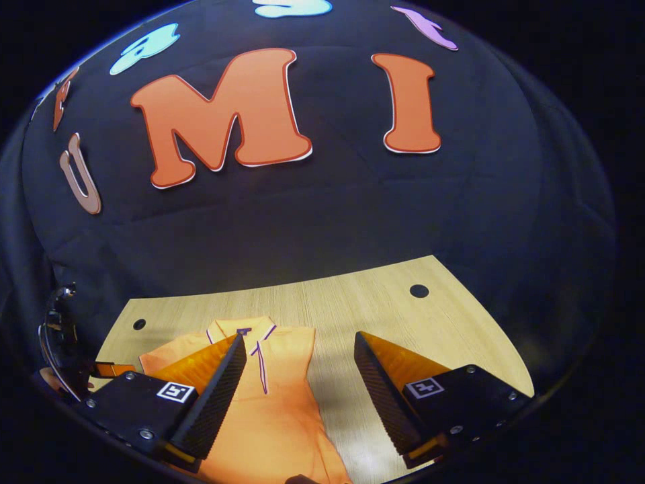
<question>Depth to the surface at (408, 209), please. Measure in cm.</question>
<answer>52.1 cm</answer>
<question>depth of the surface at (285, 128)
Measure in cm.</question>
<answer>34.1 cm</answer>
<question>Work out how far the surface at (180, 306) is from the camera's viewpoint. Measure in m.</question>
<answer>0.519 m</answer>
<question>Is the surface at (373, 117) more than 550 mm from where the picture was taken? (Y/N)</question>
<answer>N</answer>
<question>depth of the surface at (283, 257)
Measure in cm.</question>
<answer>54.5 cm</answer>
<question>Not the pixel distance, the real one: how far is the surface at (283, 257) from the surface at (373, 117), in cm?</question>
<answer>43.5 cm</answer>
